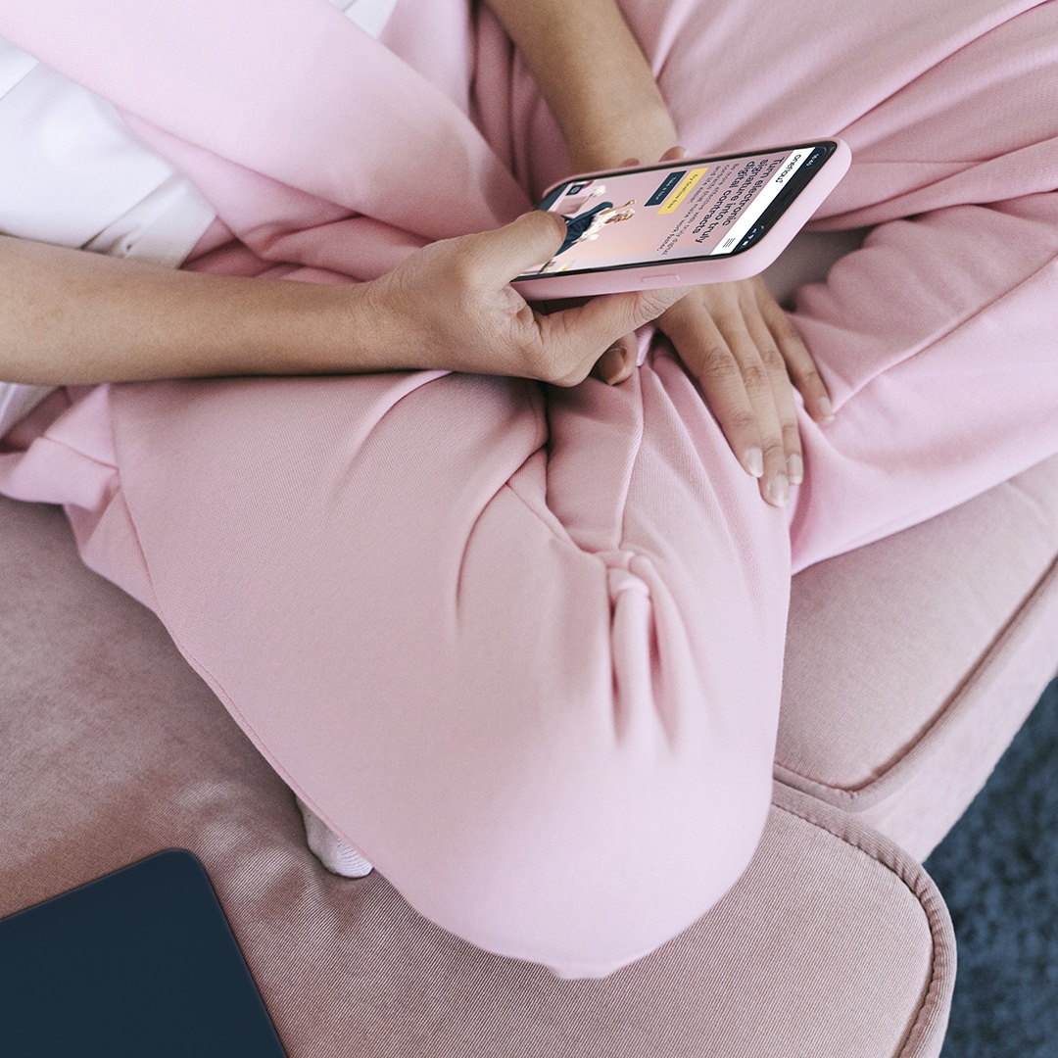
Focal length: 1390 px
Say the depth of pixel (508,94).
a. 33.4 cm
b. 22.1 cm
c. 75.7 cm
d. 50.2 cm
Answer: c
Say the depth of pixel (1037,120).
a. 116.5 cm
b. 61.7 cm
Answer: b
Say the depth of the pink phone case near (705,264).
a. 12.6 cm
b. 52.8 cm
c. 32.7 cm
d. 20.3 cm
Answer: b
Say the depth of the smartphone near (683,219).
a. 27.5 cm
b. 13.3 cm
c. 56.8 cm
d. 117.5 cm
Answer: c
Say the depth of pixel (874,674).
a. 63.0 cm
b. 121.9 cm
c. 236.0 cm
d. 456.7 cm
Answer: a
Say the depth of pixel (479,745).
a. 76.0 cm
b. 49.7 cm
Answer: b
